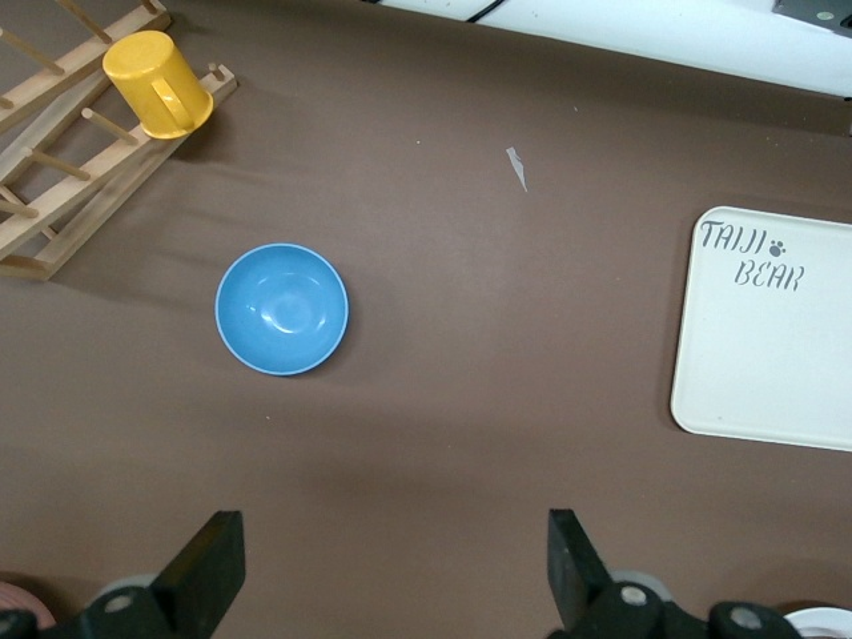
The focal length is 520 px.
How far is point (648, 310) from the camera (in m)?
0.600
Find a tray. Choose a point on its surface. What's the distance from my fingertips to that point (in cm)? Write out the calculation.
Where the fingertips would meet: pixel (398, 520), depth ≈ 16.4 cm
Tray: pixel (764, 352), depth ≈ 60.5 cm
Forward = object depth - fingertip depth = 60.5 - 16.4 = 44.1 cm
Right of the fingertips ≈ 40.6 cm
Down from the fingertips ≈ -3.1 cm
Straight-line distance = sqrt(forward^2 + right^2 + down^2) = sqrt(44.1^2 + 40.6^2 + (-3.1)^2) = 60.0 cm
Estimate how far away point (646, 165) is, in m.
0.598
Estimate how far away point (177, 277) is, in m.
0.575
